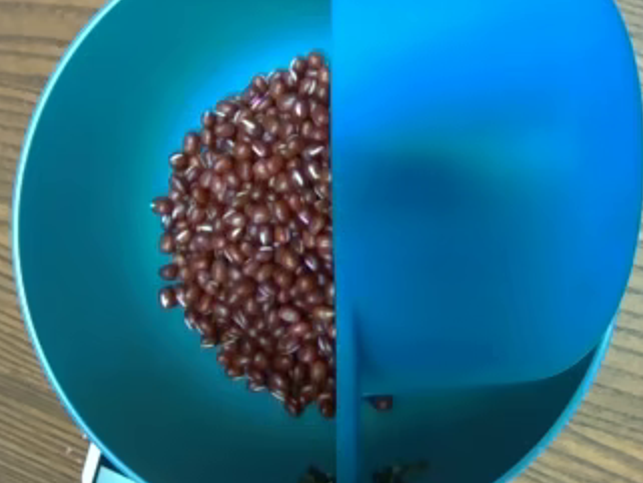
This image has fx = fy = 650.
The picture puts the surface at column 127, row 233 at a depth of 224 millimetres.
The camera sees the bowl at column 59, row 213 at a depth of 199 millimetres.
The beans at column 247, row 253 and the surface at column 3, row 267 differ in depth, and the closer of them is the beans at column 247, row 253.
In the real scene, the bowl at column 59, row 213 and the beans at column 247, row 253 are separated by 59 millimetres, point to point.
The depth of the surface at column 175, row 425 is 205 millimetres.
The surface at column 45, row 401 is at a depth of 300 millimetres.
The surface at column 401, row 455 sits 197 millimetres from the camera.
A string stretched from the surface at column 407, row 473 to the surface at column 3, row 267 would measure 212 millimetres.
